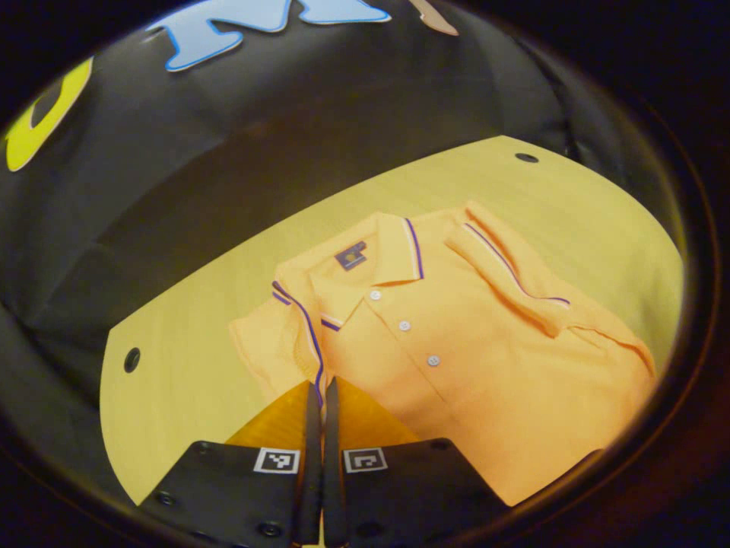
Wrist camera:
- range the orange polo shirt located at <443, 342> to the pale wooden counter located at <200, 342>: 0.266m.
- the surface at <137, 339> camera range: 0.260m.
- depth to the surface at <216, 294>: 0.294m.
- sensor-to-orange polo shirt located at <443, 342> distance: 0.166m.
- the surface at <252, 168> z-depth: 0.323m.
- the pale wooden counter located at <200, 342> depth (from camera): 0.233m.
